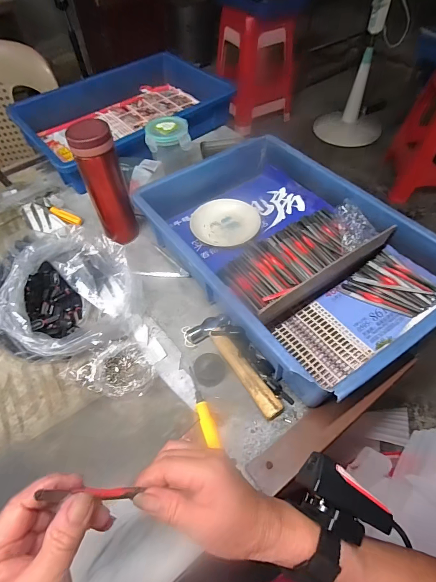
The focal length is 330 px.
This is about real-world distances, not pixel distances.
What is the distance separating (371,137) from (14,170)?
6.452 ft

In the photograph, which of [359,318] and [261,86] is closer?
[359,318]

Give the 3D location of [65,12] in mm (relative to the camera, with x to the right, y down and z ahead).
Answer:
(-873, -1576, 1918)

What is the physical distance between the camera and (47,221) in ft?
2.01

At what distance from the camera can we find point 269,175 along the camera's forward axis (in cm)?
65.0

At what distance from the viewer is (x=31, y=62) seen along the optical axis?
83.7 centimetres

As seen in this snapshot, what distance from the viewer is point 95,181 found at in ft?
1.59

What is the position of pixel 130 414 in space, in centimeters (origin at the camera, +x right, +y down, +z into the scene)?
(-10.8, 15.3, 39.2)

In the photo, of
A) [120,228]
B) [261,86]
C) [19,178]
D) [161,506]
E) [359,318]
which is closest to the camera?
[161,506]

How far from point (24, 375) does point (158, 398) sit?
18.8 centimetres

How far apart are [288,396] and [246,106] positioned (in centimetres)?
191.6

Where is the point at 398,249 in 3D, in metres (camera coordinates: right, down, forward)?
(0.262, -0.060, 0.497)

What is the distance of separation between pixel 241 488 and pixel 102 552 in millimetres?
181

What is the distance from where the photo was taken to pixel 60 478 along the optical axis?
8.12 inches

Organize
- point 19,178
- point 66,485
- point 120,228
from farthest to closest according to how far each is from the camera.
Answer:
point 19,178 > point 120,228 > point 66,485

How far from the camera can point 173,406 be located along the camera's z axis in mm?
395

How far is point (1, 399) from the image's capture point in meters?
0.40

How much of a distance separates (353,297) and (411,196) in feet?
4.79

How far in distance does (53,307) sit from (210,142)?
506 millimetres

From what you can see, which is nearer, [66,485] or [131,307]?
[66,485]

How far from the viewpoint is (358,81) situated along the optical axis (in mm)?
1823

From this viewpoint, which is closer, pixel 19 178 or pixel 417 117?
pixel 19 178

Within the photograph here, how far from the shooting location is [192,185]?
60.1 centimetres
